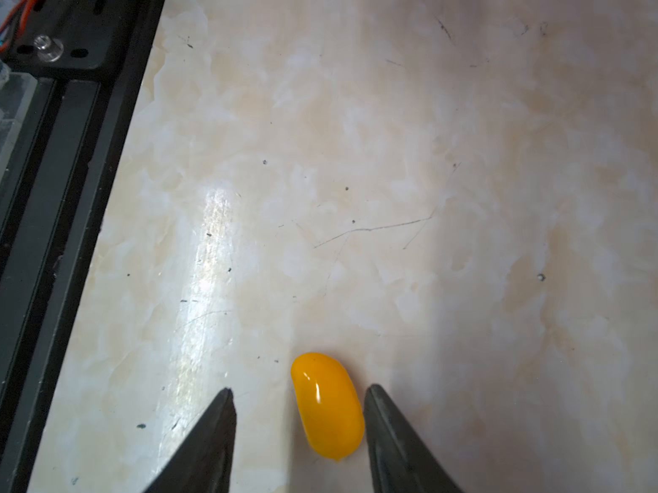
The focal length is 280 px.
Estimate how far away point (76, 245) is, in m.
0.152
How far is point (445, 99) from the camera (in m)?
0.163
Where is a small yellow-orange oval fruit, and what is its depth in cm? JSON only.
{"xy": [329, 404], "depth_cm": 11.2}
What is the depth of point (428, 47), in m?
0.172
